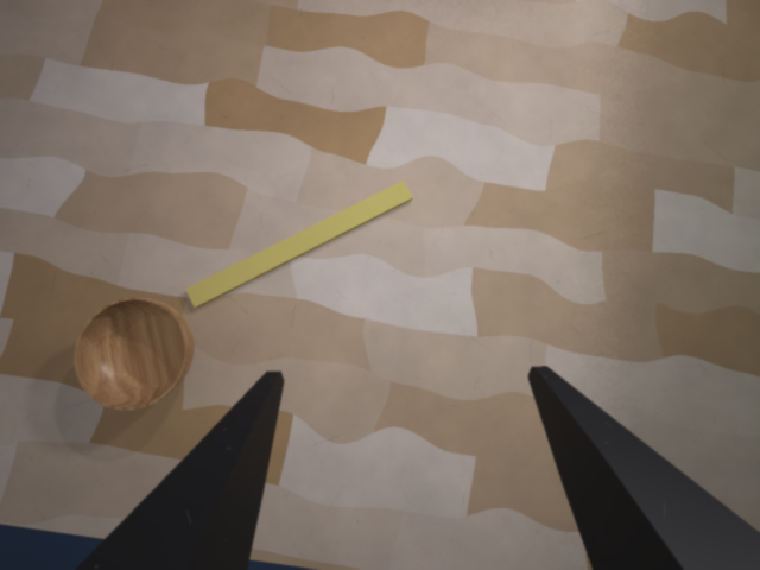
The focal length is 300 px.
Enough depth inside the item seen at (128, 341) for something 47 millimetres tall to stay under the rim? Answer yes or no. no
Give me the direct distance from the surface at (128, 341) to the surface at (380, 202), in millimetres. 274 millimetres
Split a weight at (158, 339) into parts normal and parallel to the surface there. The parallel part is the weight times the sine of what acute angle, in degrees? 0°
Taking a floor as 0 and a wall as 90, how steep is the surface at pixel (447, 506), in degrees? 0°
